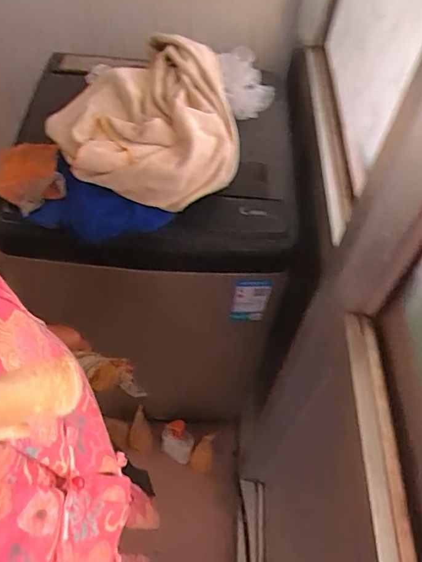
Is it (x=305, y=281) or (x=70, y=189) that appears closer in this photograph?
(x=70, y=189)

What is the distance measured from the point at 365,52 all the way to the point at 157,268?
1.735 ft

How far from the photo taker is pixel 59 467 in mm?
305

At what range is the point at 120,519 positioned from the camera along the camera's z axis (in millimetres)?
341

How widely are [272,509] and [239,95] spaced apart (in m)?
1.05

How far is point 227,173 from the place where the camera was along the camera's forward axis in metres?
0.75

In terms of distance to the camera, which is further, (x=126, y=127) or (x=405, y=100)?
(x=126, y=127)

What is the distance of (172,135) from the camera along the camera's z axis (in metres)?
0.71

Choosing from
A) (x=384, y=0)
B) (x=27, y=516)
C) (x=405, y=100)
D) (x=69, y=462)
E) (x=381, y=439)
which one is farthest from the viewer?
(x=384, y=0)

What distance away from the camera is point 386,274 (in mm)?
576

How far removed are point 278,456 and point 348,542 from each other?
0.26 metres

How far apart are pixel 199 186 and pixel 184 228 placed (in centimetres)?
9.9

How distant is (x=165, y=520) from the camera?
1.35 meters

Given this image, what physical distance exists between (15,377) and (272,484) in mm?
1206

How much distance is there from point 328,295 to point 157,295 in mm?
310

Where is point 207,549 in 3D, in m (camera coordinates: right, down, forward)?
(-0.011, 0.738, 1.296)

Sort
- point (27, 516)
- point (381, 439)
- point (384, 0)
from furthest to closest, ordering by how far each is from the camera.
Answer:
point (384, 0), point (381, 439), point (27, 516)

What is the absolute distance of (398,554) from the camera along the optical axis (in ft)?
1.52

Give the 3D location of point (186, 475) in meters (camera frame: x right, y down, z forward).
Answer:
(-0.073, 0.571, 1.377)

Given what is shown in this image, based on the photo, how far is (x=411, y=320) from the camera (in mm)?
537

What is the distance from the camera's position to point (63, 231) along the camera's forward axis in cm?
76.3

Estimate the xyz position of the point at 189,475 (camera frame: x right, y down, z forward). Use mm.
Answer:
(-63, 568, 1373)
